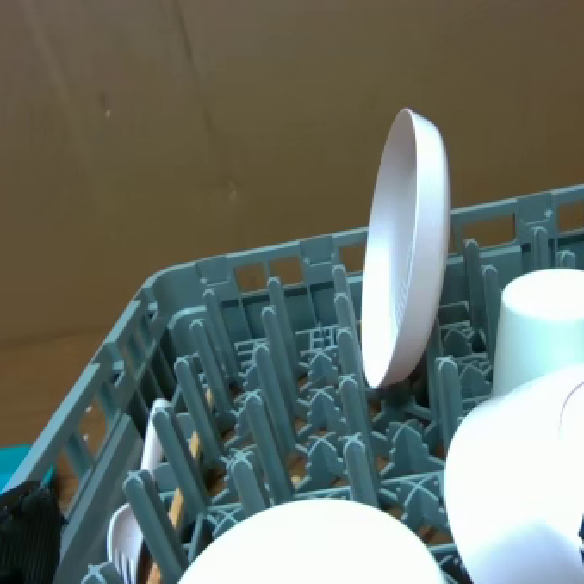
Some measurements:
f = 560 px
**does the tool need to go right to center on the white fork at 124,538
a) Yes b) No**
b

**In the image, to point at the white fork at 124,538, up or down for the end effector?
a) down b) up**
a

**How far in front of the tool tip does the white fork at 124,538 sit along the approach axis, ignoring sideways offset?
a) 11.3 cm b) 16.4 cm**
b

